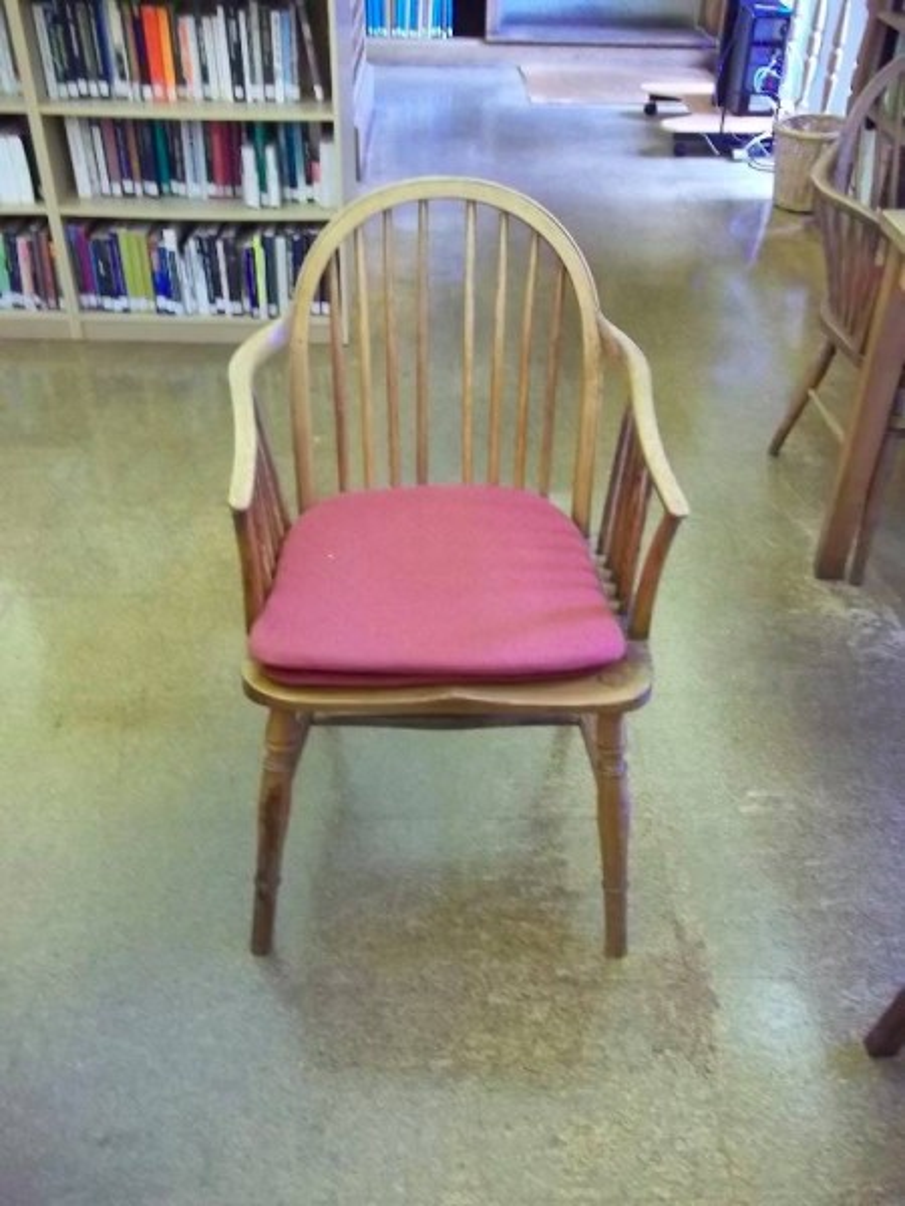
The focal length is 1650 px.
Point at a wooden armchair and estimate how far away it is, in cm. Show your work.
Pixel: (453, 497)
Edge pixels: (453, 177), (610, 949)
Size in pixels = √((610 - 453)² + (949 - 177)²) = 788 px
Actual size ≈ 94.7 cm
Distance from the camera = focal length × actual size / size in pixels = 1650 × 94.7 / 788 = 198.3 cm
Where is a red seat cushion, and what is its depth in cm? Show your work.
Pixel: (435, 591)
Edge pixels: (270, 595), (600, 587)
Size in pixels = √((600 - 270)² + (595 - 587)²) = 330 px
Actual size ≈ 37.4 cm
Distance from the camera = focal length × actual size / size in pixels = 1650 × 37.4 / 330 = 187.0 cm
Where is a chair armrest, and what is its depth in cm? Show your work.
Pixel: (634, 493)
Edge pixels: (622, 332), (642, 638)
Size in pixels = √((642 - 622)² + (638 - 332)²) = 307 px
Actual size ≈ 35.1 cm
Distance from the camera = focal length × actual size / size in pixels = 1650 × 35.1 / 307 = 188.6 cm
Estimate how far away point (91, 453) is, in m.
2.92
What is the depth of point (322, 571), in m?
1.90
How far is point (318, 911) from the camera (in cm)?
204.4
